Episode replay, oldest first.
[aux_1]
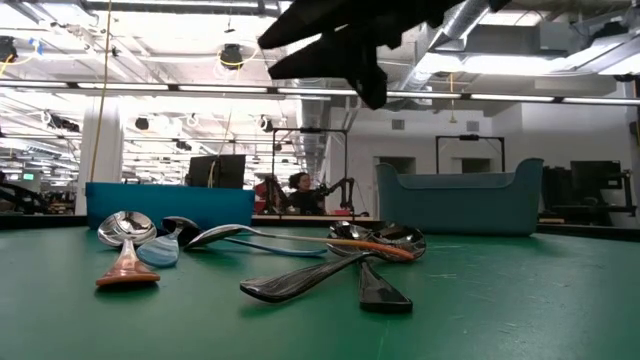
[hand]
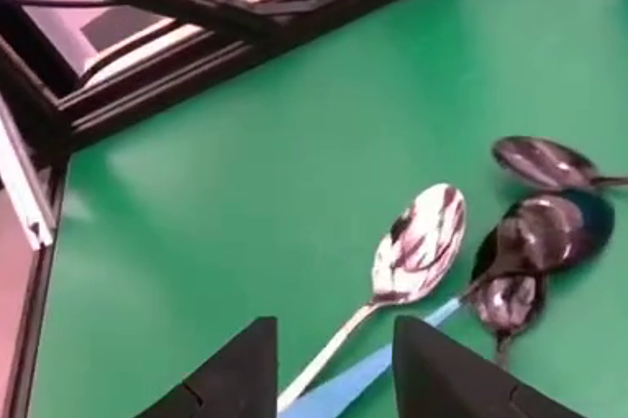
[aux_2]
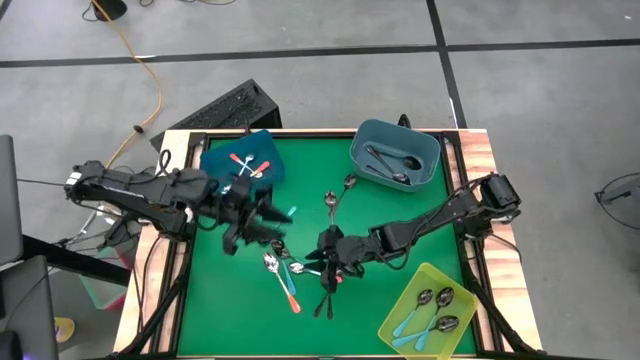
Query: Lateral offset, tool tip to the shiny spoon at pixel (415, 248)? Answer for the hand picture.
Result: 5.5 cm to the right
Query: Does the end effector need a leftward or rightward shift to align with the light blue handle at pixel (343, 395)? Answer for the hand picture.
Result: Right
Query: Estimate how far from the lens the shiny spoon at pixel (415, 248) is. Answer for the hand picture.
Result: About 26.2 cm
